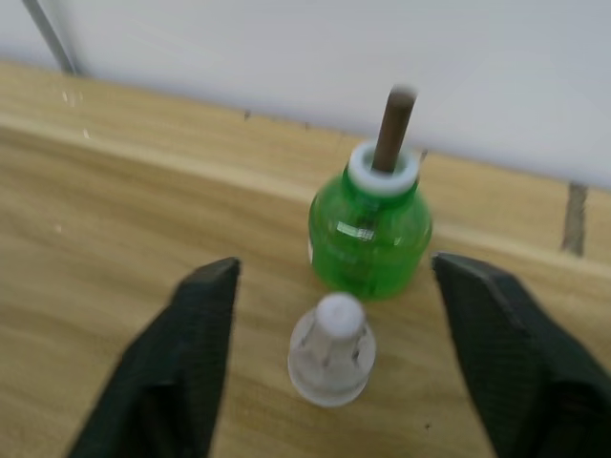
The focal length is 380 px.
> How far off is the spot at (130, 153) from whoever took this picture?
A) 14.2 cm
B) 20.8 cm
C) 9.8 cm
B) 20.8 cm
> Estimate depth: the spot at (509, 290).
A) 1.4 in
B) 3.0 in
B) 3.0 in
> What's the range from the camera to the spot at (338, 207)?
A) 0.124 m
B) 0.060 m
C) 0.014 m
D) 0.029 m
A) 0.124 m
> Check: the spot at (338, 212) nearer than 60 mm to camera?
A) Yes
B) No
B) No
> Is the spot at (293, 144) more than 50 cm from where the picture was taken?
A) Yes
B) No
B) No
